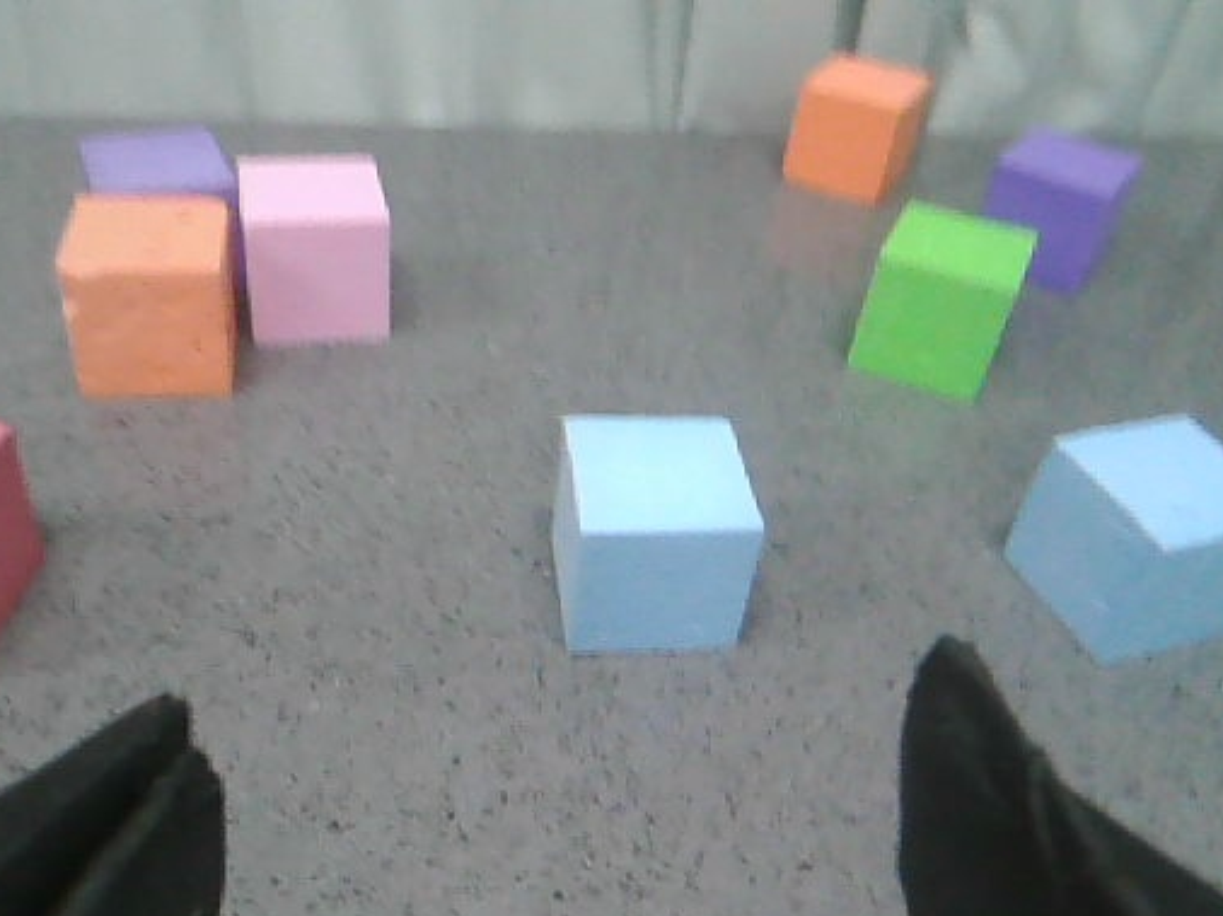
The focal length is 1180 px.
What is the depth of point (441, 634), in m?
0.405
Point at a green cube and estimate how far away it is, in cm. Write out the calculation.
Pixel: (951, 271)
Edges: (915, 385), (968, 215)
Size in the image = sqrt((968 - 915)^2 + (385 - 215)^2) = 178 px
True size: about 8.1 cm
Distance from the camera = focal length * true size / size in the image = 1180 * 8.1 / 178 = 53.7 cm
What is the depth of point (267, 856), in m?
0.336
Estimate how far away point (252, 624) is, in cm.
40.1
